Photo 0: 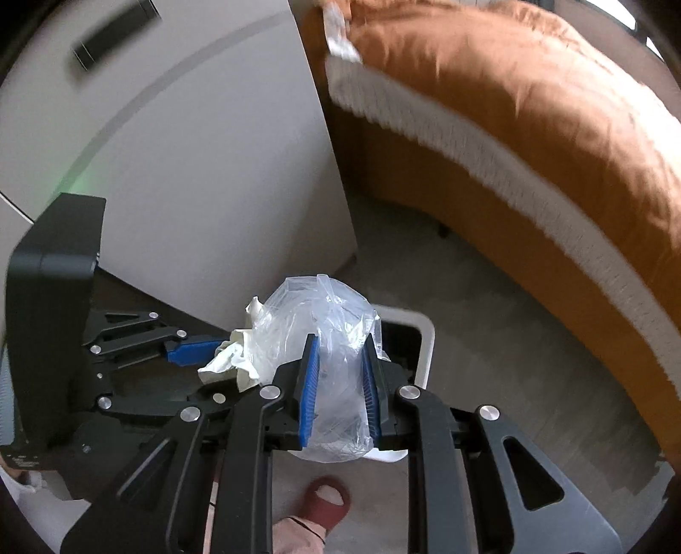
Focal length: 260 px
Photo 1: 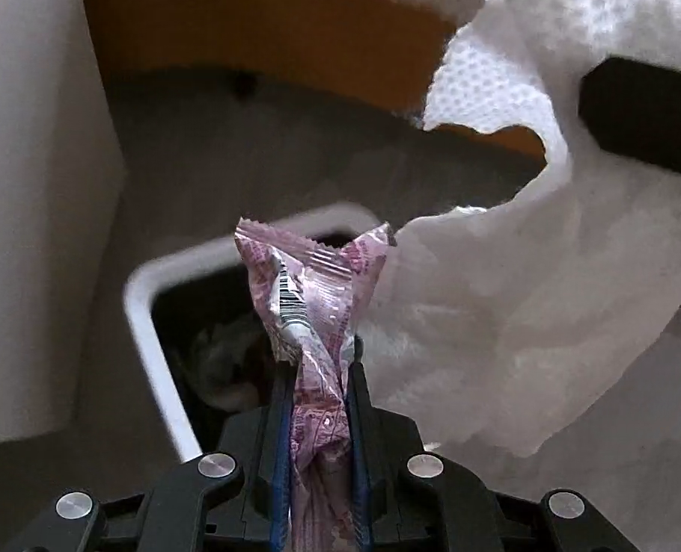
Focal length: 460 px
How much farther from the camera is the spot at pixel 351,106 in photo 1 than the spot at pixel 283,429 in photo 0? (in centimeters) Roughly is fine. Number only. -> 70
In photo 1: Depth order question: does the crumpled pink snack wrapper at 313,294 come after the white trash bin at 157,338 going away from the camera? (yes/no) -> No.
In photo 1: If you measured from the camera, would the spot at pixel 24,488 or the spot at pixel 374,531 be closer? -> spot at pixel 374,531
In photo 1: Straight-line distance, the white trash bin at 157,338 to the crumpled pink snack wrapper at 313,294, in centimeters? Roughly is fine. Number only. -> 22
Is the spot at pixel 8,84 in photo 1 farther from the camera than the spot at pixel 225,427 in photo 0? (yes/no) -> Yes.
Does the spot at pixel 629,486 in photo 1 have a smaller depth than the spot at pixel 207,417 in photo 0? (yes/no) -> No.
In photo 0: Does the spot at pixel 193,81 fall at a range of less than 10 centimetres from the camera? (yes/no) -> No.
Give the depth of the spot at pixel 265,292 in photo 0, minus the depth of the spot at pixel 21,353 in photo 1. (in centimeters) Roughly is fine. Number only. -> 16
